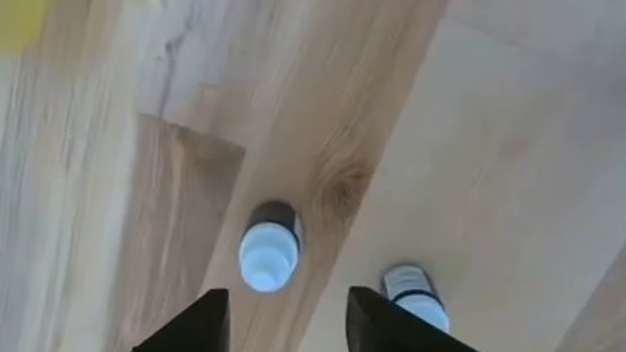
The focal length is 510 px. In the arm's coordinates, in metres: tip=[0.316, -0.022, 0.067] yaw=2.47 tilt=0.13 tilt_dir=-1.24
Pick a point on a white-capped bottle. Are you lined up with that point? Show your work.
White-capped bottle: at (270, 249)
Going straight down, the gripper lands at: (296, 243)
Offset right in the image ≈ -0.008 m
Offset up in the image ≈ -0.001 m
Image right, in the arm's axes = (cos(yaw), sin(yaw)) = (cos(2.47), sin(2.47)) = (-0.783, 0.622)
Image up, in the arm's axes = (-sin(yaw), cos(yaw)) = (-0.622, -0.783)
Move = offset right × image right + offset up × image up = -0.008 × (-0.783, 0.622) + (-0.001) × (-0.622, -0.783) = (0.007, -0.004) m
Goal = tip + move = (0.316, -0.022) + (0.007, -0.004) = (0.323, -0.026) m
Distance to move = √(0.007² + (-0.004)²) = 0.008 m
Lined up (within 0.02 m)? 0.008 < 0.02, so yes
